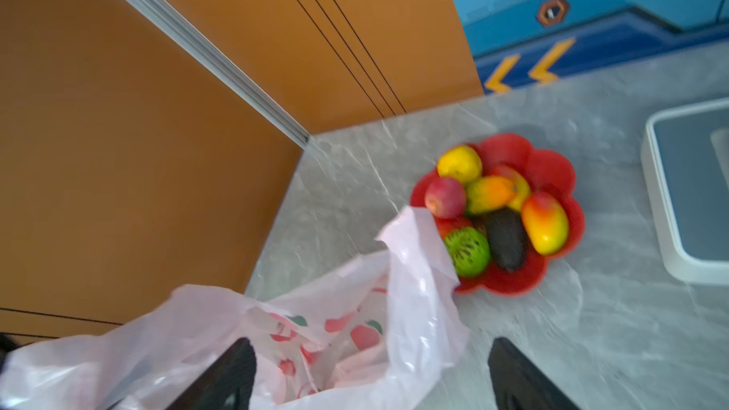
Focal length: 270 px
Q: If I push the mango from its right side, will it move away from the centre or toward the centre of the photo?
A: toward the centre
Q: If this photo were rotated 90 degrees counterclockwise, would the mango end up nearer the top or bottom?
A: top
Q: If a scanner read this picture from top to bottom, which of the avocado or the lemon would get scanned first?
A: the lemon
Q: If the avocado were slid sideways to the nearer side edge of the photo, which edge would it reach, left or right?
A: right
